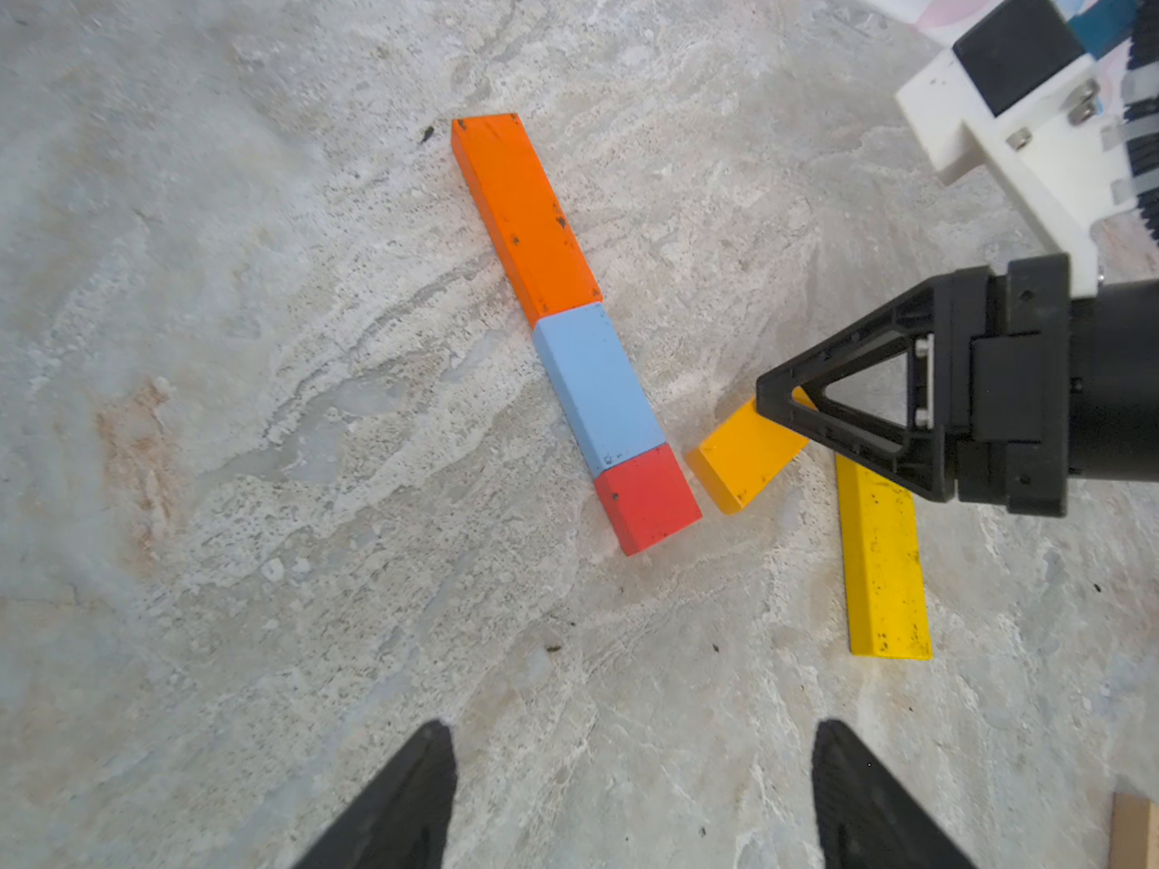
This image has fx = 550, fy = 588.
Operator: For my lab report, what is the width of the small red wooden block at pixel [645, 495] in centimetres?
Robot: 3
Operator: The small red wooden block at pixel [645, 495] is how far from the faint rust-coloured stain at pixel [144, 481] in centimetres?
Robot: 16
